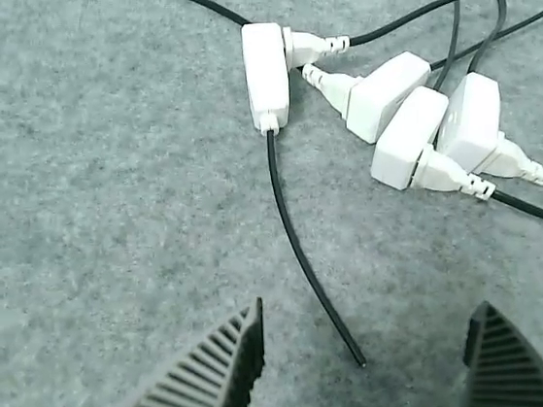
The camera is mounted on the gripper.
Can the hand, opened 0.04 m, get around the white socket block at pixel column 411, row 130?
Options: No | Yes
Yes
